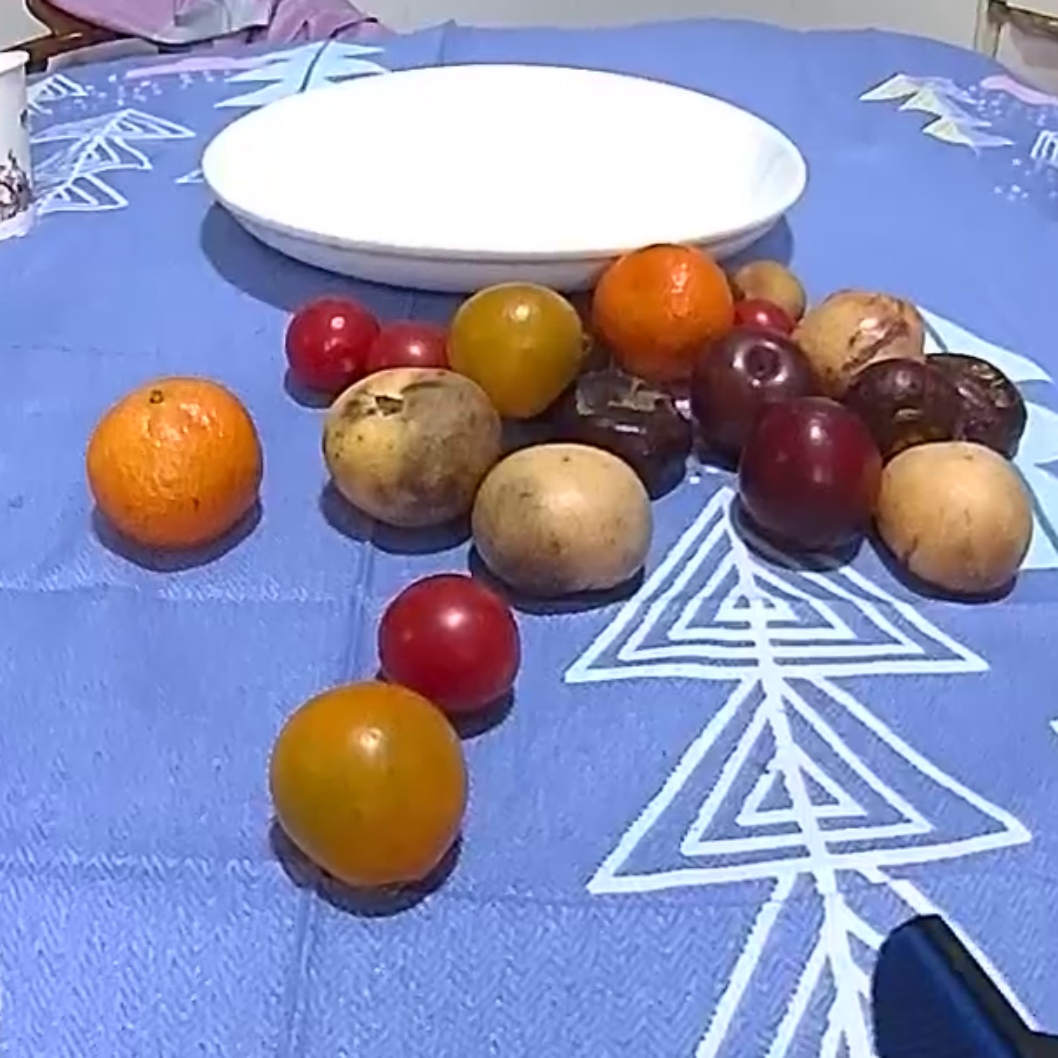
The round tan fruit seen at (413, 439) has a width of 4.5 centimetres.
The orange seen at (171, 455) is roughly 4.5 centimetres across.
Of the plate and the orange seen at (171, 455), the one in front from the camera's view is the orange.
